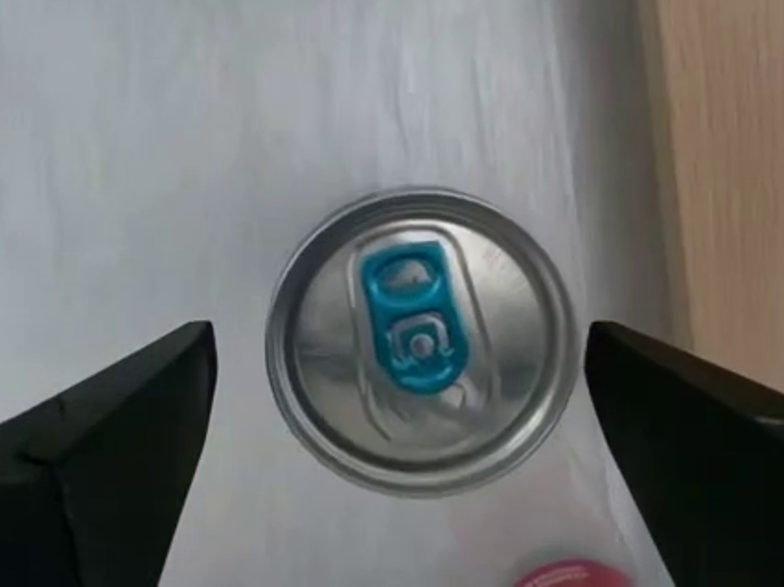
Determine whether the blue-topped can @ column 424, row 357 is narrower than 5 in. Yes
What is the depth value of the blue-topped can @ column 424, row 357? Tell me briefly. It's 3.9 in away.
